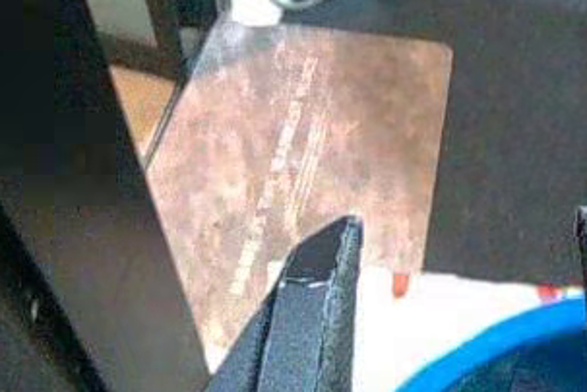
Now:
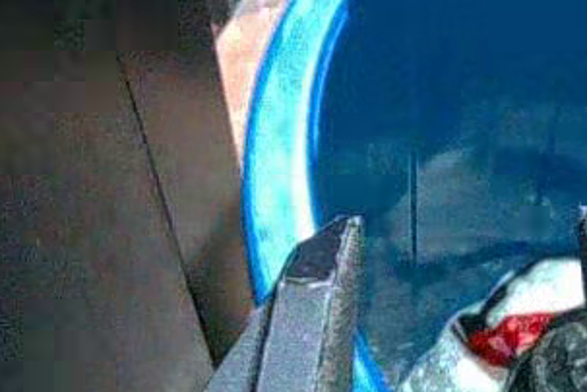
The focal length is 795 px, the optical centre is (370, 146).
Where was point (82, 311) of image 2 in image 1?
out of view
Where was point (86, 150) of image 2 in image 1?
out of view
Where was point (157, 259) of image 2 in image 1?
out of view
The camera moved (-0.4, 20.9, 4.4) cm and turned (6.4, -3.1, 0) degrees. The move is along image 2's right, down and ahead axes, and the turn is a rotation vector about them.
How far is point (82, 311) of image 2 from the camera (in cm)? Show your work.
Same point in image 1: out of view, so can't triangulate
Depth: about 31.0 cm
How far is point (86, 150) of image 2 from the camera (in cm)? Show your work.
Same point in image 1: out of view, so can't triangulate
Depth: about 29.7 cm
